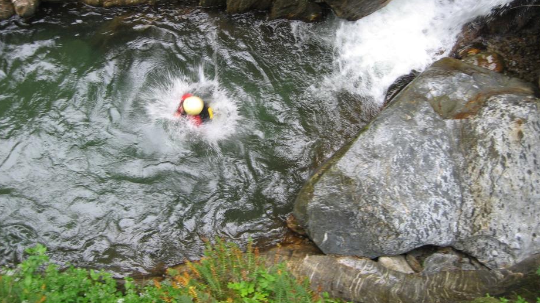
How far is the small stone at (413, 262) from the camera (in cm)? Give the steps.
Edge pixels: (407, 254), (420, 272)
True size ≈ 28.5 cm
Apparent size = √((420 − 407)² + (272 − 254)²) = 22 px
Focal length ≈ 410 px
Depth = focal length × true size / apparent size = 410 × 28.5 / 22 = 531.1 cm
